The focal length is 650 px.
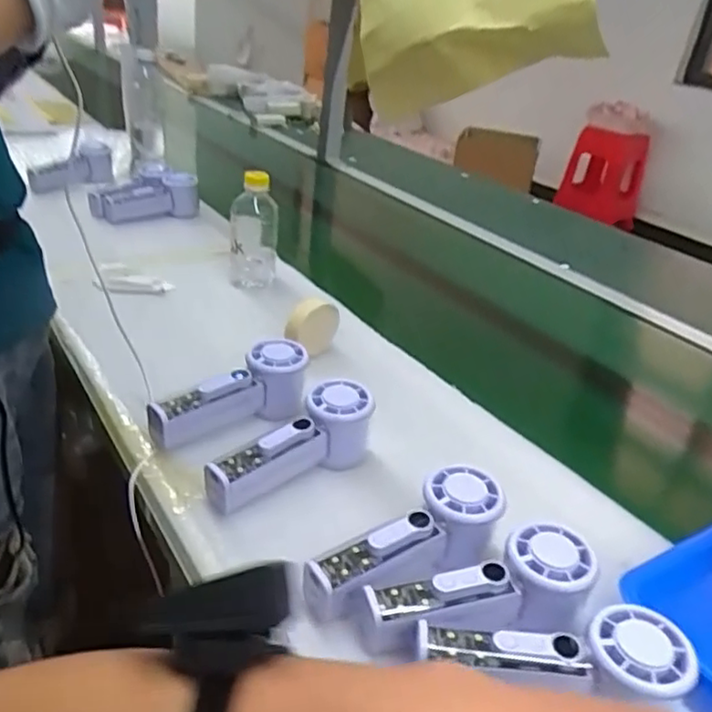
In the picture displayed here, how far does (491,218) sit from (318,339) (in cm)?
87.2

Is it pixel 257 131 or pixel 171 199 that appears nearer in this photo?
pixel 171 199

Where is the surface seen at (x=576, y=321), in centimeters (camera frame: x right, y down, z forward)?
(39.2, -6.1, 115.2)

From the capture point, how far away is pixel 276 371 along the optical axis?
0.58 m

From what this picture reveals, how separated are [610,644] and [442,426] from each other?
11.25 inches

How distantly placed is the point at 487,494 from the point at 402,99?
36.8 cm

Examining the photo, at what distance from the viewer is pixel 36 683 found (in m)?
0.30

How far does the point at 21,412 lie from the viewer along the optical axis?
2.123 feet

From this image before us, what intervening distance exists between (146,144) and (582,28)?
918 millimetres

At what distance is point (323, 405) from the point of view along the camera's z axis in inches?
21.06

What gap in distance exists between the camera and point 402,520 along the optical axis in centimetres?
44.1

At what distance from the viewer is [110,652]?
31.5 centimetres

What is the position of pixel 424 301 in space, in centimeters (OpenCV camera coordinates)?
(12.2, -9.7, 116.2)

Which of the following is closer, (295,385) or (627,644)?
(627,644)

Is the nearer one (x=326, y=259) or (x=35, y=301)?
(x=35, y=301)

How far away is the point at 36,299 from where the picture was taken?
1.930 ft

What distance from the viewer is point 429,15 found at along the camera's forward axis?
0.52 meters

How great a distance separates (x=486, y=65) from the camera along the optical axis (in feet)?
1.67

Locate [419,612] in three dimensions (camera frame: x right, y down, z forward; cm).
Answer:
(3.8, 15.5, 39.3)

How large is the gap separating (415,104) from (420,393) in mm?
284

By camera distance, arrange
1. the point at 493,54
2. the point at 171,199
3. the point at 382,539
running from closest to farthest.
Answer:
1. the point at 382,539
2. the point at 493,54
3. the point at 171,199

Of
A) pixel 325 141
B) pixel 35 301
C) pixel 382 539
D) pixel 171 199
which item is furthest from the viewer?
pixel 325 141

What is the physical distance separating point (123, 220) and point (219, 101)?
59.04 inches
